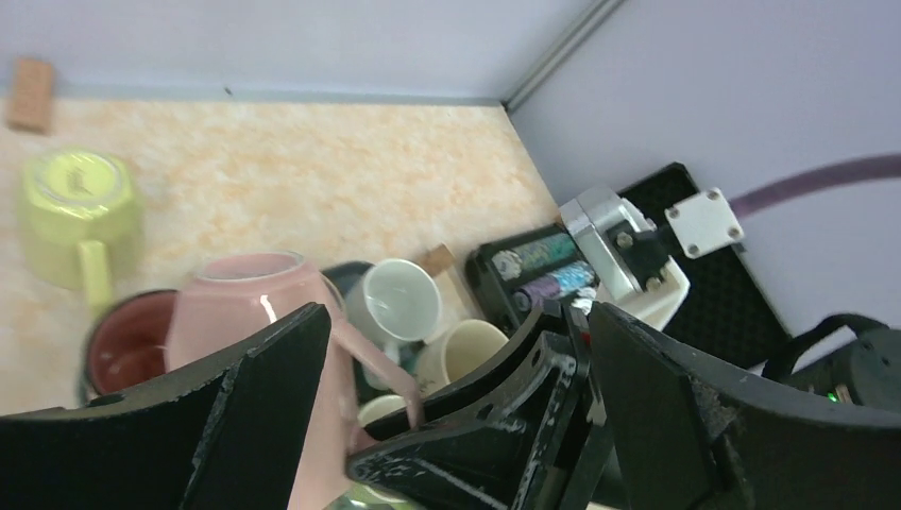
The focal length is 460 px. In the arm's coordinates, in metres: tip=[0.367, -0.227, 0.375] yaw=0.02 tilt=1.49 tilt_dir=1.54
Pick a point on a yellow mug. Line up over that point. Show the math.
Yellow mug: at (80, 199)
Where the gripper would land: (351, 392)
Error right in the picture ≈ -0.168 m
Error up in the picture ≈ 0.145 m
Picture right, in the arm's axes = (cos(yaw), sin(yaw)) = (cos(0.02), sin(0.02)) = (1.000, 0.020)
Picture up, in the arm's axes = (-sin(yaw), cos(yaw)) = (-0.020, 1.000)
Move = error right * picture right + error up * picture up = -0.168 * (1.000, 0.020) + 0.145 * (-0.020, 1.000) = (-0.171, 0.142) m
Target = tip + move = (0.367, -0.227) + (-0.171, 0.142) = (0.196, -0.085) m
Distance to move = sqrt((-0.171)^2 + 0.142^2) = 0.222 m
Already lined up (within 0.02 m)? 0.222 >= 0.02, so no
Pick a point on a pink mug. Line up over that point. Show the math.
Pink mug: at (252, 287)
Where the gripper would land: (351, 392)
Error right in the picture ≈ -0.055 m
Error up in the picture ≈ 0.028 m
Picture right, in the arm's axes = (cos(yaw), sin(yaw)) = (cos(0.02), sin(0.02)) = (1.000, 0.020)
Picture up, in the arm's axes = (-sin(yaw), cos(yaw)) = (-0.020, 1.000)
Move = error right * picture right + error up * picture up = -0.055 * (1.000, 0.020) + 0.028 * (-0.020, 1.000) = (-0.056, 0.027) m
Target = tip + move = (0.367, -0.227) + (-0.056, 0.027) = (0.311, -0.200) m
Distance to move = sqrt((-0.056)^2 + 0.027^2) = 0.062 m
Already lined up (within 0.02 m)? 0.062 >= 0.02, so no
